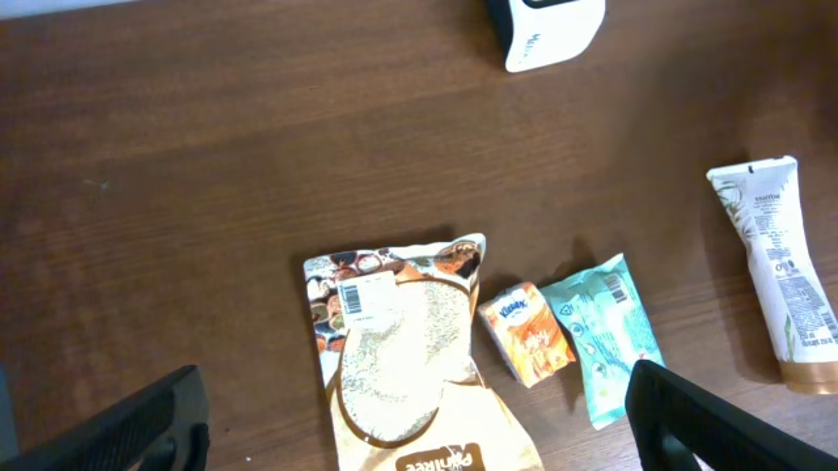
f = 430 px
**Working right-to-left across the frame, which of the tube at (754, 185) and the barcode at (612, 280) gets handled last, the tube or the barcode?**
The barcode

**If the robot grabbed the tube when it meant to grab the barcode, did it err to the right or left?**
Right

